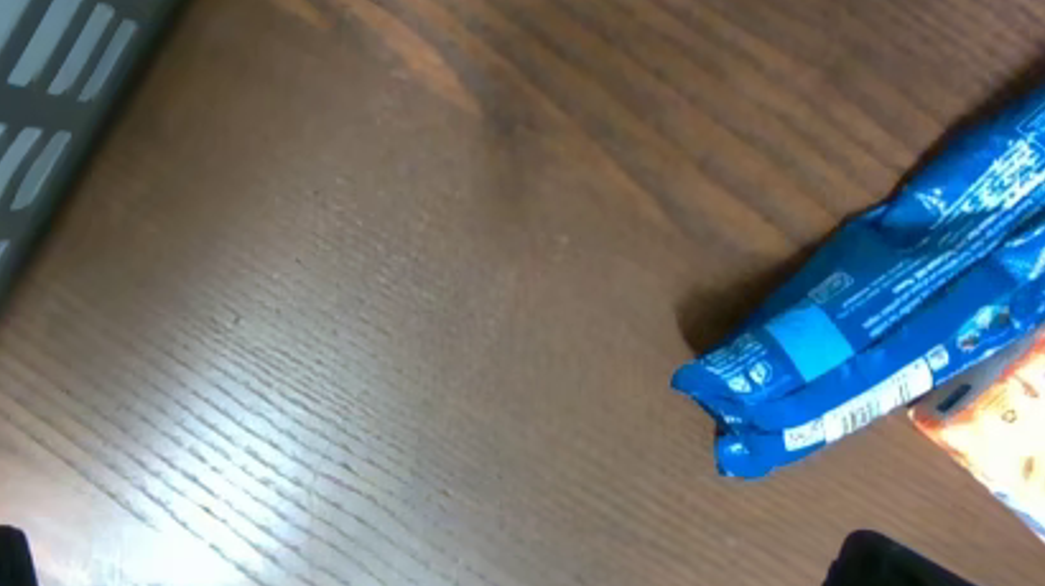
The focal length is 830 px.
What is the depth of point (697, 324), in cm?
28.2
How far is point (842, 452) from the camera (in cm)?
28.4
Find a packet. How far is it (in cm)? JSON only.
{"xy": [959, 261], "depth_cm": 25.4}
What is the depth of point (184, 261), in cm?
28.6
